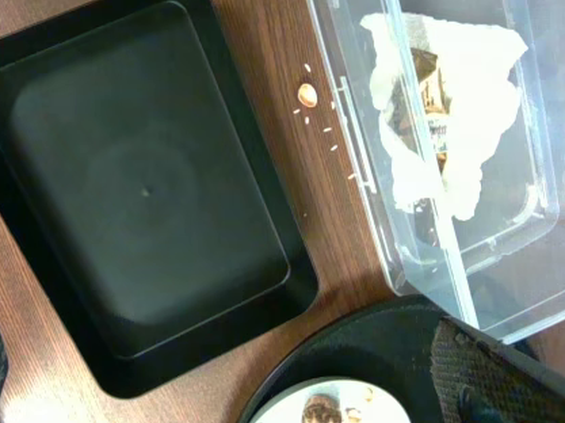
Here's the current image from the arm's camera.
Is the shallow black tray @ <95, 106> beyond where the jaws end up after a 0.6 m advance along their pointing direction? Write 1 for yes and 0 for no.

0

